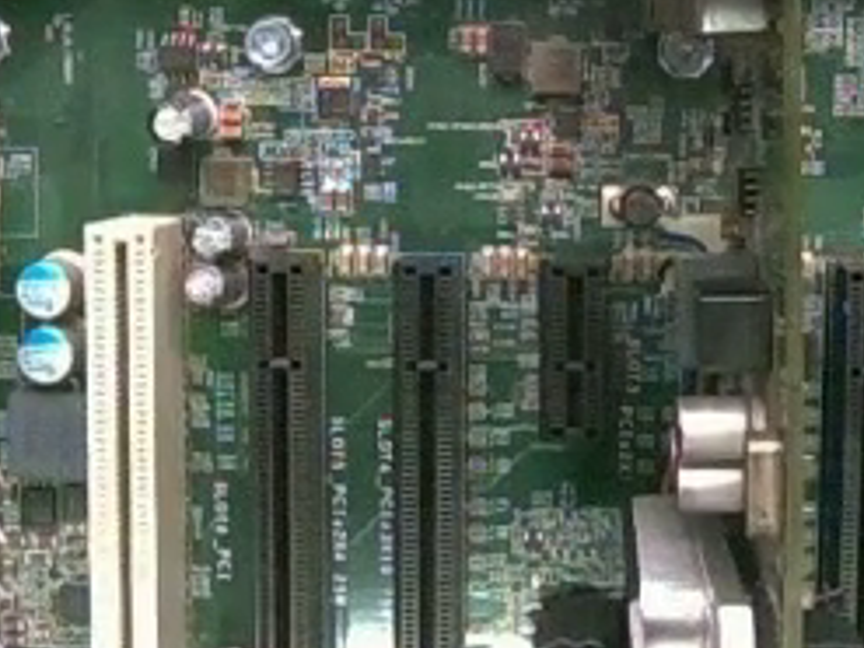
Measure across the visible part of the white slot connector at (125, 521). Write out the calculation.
True size ≈ 1.3 cm
Opposite edges: (88, 522), (182, 520)
Size in pixels = √((182 - 88)² + (522 - 520)²) = 94 px
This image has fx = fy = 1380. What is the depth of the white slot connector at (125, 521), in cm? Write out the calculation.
Depth = focal length · true size / size in pixels = 1380 · 1.3 / 94 = 19.1 cm
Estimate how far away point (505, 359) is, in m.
0.200
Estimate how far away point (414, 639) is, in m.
0.202
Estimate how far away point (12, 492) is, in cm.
19.9
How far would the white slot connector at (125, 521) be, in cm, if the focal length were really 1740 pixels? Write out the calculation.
Depth = focal length · true size / size in pixels = 1740 · 1.3 / 94 = 24.1 cm
